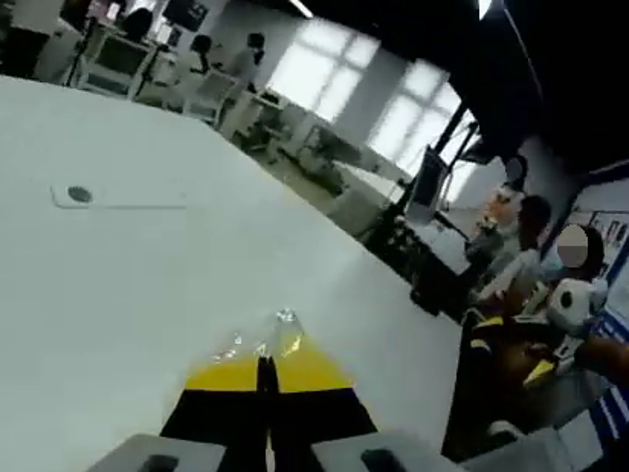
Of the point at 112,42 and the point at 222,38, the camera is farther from the point at 222,38.
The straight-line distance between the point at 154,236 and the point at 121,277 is 0.112 m.
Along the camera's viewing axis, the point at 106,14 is 2.035 m out.
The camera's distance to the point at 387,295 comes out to 0.707 m.
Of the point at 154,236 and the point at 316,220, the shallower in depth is the point at 154,236.
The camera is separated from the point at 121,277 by 0.312 m.
